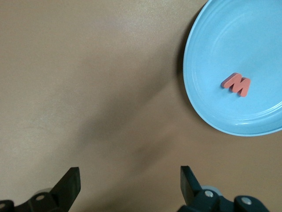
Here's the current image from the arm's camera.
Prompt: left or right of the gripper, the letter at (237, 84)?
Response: right

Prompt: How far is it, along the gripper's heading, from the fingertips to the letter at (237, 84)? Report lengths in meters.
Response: 0.065

